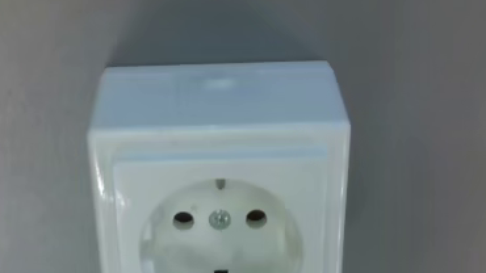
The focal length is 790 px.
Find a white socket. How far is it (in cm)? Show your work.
Pixel: (220, 160)
Edge pixels: (96, 206), (345, 199)
Size in pixels = sqrt((345 - 96)^2 + (206 - 199)^2) = 249 px
True size: about 5.9 cm
Depth = focal length * true size / size in pixels = 790 * 5.9 / 249 = 18.7 cm
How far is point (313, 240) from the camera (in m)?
0.192
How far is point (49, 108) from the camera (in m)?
0.229
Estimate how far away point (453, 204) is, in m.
0.243
